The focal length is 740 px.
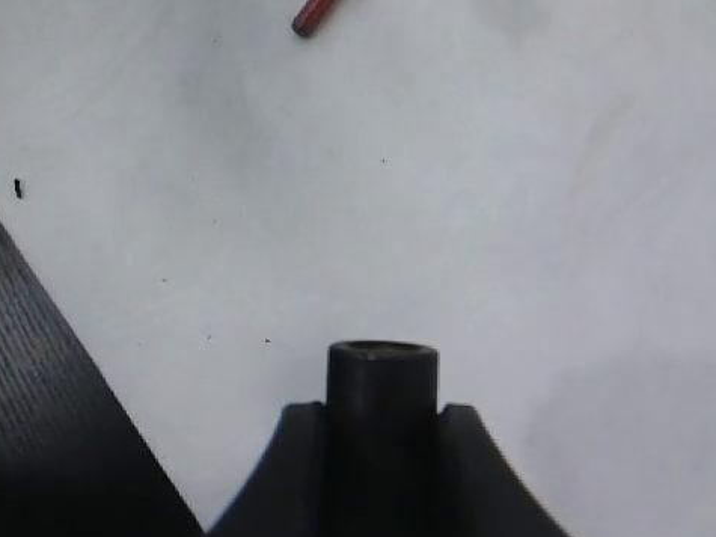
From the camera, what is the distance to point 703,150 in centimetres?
33.0

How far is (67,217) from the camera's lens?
313 mm

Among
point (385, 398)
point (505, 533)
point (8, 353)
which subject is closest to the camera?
point (505, 533)

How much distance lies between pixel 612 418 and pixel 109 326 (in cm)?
21.2

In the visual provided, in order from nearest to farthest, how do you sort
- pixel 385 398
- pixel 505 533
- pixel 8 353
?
1. pixel 505 533
2. pixel 385 398
3. pixel 8 353

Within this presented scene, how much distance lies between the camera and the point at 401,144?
12.76 inches

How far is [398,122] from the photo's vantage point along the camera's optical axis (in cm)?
32.5

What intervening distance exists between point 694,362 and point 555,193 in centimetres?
9.3

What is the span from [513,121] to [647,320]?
104 millimetres

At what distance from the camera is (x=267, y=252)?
316 millimetres

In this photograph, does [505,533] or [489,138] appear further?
[489,138]

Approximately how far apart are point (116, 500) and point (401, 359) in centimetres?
22.8

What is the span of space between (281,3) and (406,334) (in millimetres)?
157

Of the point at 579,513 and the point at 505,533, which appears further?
the point at 579,513

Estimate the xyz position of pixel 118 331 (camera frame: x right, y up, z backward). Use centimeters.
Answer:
(-9.8, -2.5, -30.9)

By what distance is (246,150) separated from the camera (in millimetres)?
320

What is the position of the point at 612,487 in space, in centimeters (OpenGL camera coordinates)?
(10.5, -9.0, -31.0)

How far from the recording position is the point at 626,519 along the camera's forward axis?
308 millimetres

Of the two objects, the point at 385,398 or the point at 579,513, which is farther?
the point at 579,513

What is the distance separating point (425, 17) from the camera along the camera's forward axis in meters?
0.331

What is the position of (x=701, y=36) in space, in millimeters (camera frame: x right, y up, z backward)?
(158, 107, -336)

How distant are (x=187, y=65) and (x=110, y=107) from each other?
3.7cm

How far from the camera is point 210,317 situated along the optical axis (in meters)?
0.311
